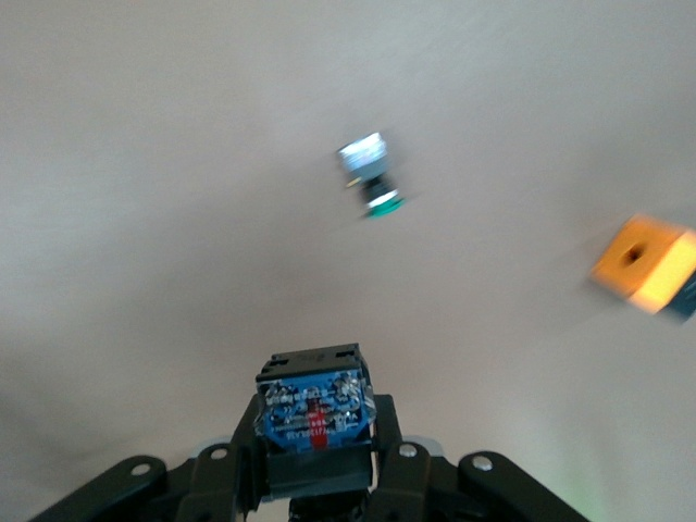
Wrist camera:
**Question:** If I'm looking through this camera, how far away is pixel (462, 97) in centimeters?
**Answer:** About 41.3 cm from the camera.

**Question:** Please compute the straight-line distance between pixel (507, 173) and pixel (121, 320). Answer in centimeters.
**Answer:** I get 45.9 cm.

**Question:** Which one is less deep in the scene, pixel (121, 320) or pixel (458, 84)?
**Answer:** Closer: pixel (458, 84)

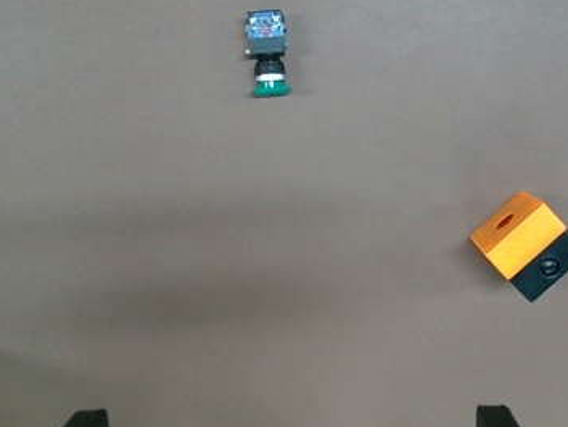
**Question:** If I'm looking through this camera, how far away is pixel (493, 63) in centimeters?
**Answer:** About 59.3 cm from the camera.

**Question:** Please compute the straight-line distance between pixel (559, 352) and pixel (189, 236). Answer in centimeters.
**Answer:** I get 41.0 cm.

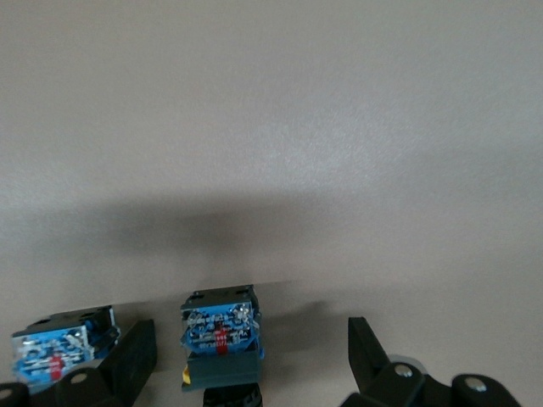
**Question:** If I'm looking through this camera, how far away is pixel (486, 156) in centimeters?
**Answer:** About 17.5 cm from the camera.

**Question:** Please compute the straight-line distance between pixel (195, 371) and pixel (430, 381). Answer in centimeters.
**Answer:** I get 10.1 cm.

